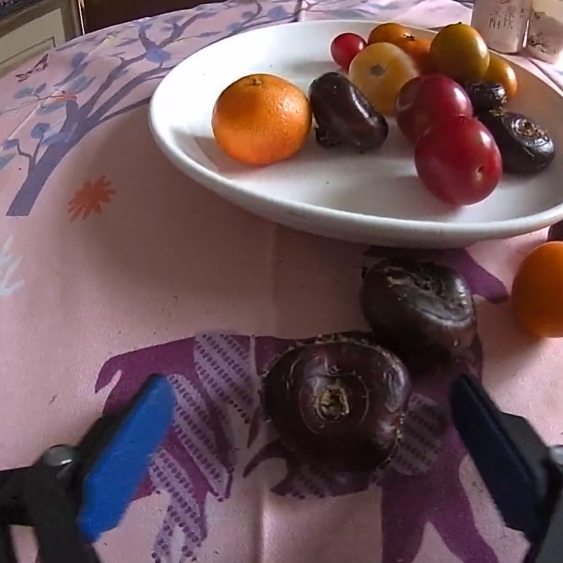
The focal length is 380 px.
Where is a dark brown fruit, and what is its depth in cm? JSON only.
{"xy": [334, 395], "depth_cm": 9.7}
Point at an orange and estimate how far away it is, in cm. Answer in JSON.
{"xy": [262, 117], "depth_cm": 15.1}
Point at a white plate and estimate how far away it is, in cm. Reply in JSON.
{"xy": [372, 198], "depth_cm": 16.4}
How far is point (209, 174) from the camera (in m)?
0.13
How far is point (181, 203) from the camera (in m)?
0.18
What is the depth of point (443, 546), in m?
0.09
